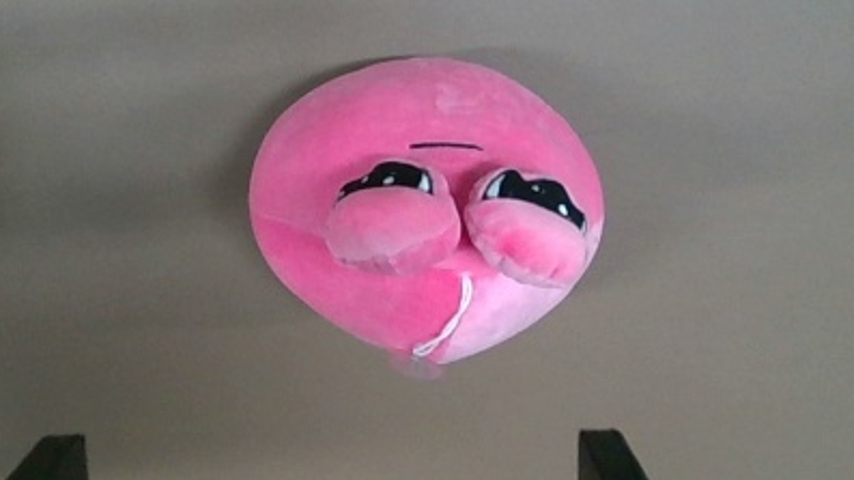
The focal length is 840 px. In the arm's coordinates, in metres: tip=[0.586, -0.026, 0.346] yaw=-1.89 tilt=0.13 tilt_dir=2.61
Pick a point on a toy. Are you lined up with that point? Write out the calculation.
Toy: at (427, 207)
Where the gripper would land: (369, 181)
Offset right in the image ≈ 0.023 m
Offset up in the image ≈ -0.006 m
Image right, in the arm's axes = (cos(yaw), sin(yaw)) = (cos(-1.89), sin(-1.89)) = (-0.314, -0.949)
Image up, in the arm's axes = (-sin(yaw), cos(yaw)) = (0.949, -0.314)
Move = offset right × image right + offset up × image up = 0.023 × (-0.314, -0.949) + (-0.006) × (0.949, -0.314) = (-0.013, -0.020) m
New position = tip + move = (0.586, -0.026) + (-0.013, -0.020) = (0.573, -0.046) m
Distance to move = √((-0.013)² + (-0.020)²) = 0.024 m
Lined up (within 0.02 m)? 0.024 ≥ 0.02, so no
